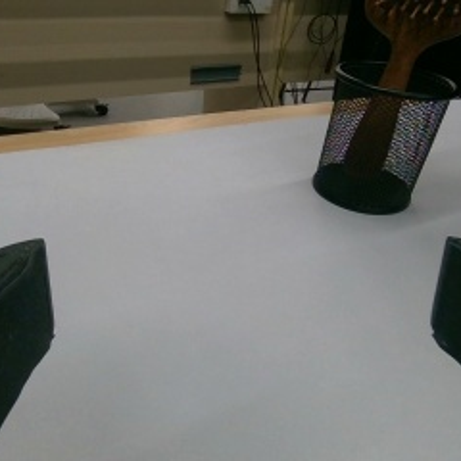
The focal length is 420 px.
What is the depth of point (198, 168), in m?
0.38
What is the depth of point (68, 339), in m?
0.21
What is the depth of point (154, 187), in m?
0.34
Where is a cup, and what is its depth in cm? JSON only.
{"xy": [383, 120], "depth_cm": 29.3}
